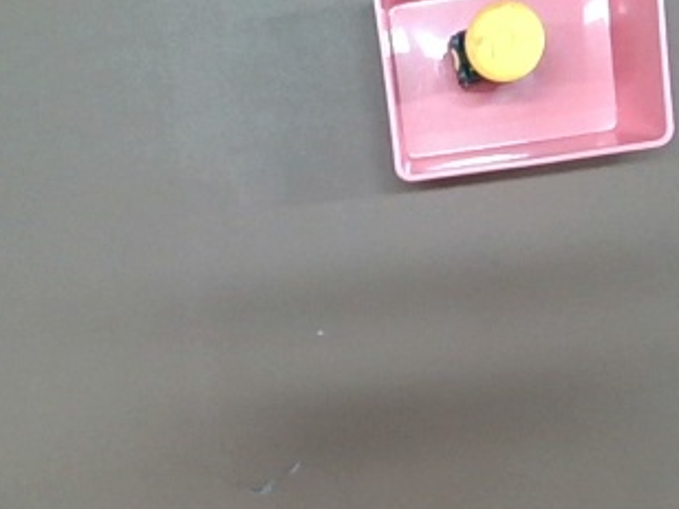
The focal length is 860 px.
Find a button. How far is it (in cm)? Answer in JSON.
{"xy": [510, 40], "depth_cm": 42.1}
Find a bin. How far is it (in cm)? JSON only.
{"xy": [636, 53], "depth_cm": 46.5}
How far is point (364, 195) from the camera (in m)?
0.521
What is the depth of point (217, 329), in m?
0.541
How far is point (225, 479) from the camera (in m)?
0.562
